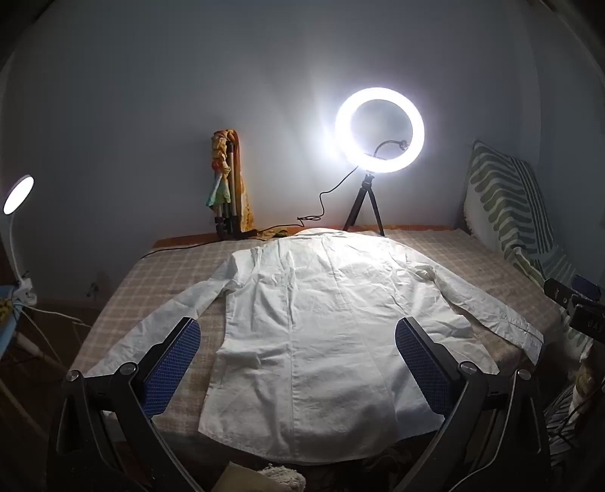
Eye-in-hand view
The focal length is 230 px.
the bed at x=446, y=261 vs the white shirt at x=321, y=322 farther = bed
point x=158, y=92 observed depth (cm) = 52.4
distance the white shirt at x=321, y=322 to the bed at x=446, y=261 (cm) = 47.3
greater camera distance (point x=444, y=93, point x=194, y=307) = point x=444, y=93
